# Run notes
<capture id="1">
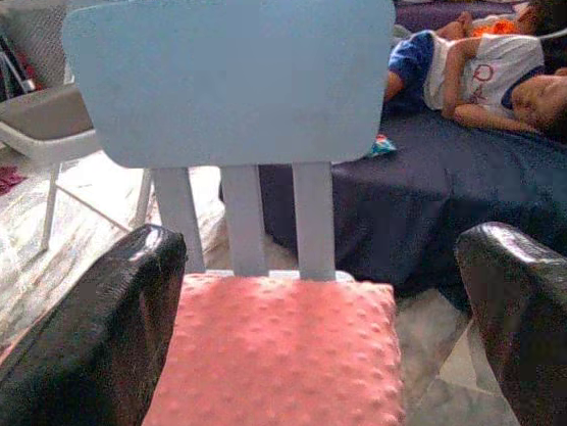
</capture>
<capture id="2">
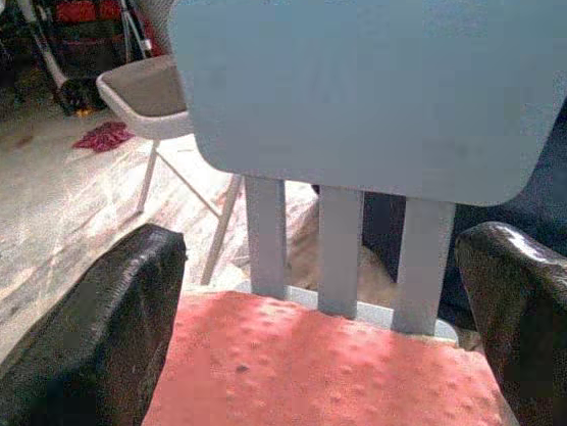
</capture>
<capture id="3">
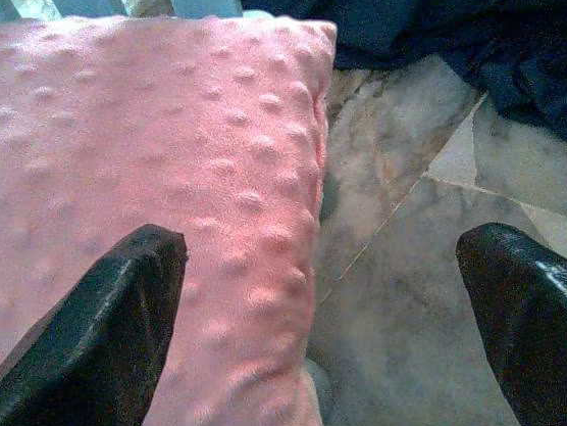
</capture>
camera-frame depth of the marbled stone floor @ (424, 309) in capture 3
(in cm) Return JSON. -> {"result_cm": 47.4}
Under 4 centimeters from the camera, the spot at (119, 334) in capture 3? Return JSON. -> {"result": false}
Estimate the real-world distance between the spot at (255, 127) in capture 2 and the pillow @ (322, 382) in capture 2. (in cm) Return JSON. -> {"result_cm": 24.5}
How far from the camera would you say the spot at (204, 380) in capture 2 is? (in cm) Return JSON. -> {"result_cm": 34.8}
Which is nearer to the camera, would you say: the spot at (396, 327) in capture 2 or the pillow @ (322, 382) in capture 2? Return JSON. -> {"result": "pillow @ (322, 382) in capture 2"}
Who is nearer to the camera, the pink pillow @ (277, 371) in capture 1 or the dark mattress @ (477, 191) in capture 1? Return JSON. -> {"result": "pink pillow"}
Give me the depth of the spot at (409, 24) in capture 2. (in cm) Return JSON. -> {"result_cm": 32.0}
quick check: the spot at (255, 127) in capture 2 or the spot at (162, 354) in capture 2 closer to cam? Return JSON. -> {"result": "spot at (162, 354) in capture 2"}
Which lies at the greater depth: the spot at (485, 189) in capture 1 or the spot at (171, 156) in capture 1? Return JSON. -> {"result": "spot at (485, 189) in capture 1"}
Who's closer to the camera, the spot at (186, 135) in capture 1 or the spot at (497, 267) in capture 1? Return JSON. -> {"result": "spot at (497, 267) in capture 1"}
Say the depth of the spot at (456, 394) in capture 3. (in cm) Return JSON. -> {"result_cm": 43.6}
